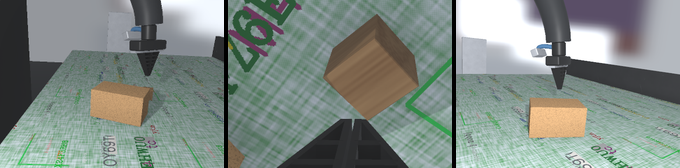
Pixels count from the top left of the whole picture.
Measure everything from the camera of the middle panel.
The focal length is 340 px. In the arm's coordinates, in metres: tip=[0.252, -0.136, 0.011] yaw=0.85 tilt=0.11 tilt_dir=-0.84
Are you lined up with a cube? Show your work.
Cube: pixel (372, 68)
Going straight down, the gripper lands at: (361, 75)
Gap right in the picture ≈ 0.005 m
Gap up in the picture ≈ 0.004 m
Picture right, in the arm's axes = (cos(yaw), sin(yaw)) = (cos(0.85), sin(0.85)) = (0.660, 0.751)
Picture up, in the arm's axes = (-sin(yaw), cos(yaw)) = (-0.751, 0.660)
Move = gap right × picture right + gap up × picture up = 0.005 × (0.660, 0.751) + 0.004 × (-0.751, 0.660) = (0.000, 0.006) m
Target = tip + move = (0.252, -0.136) + (0.000, 0.006) = (0.252, -0.130) m
Distance to move = √(0.000² + 0.006²) = 0.006 m
Lined up (within 0.02 m)? 0.006 < 0.02, so yes
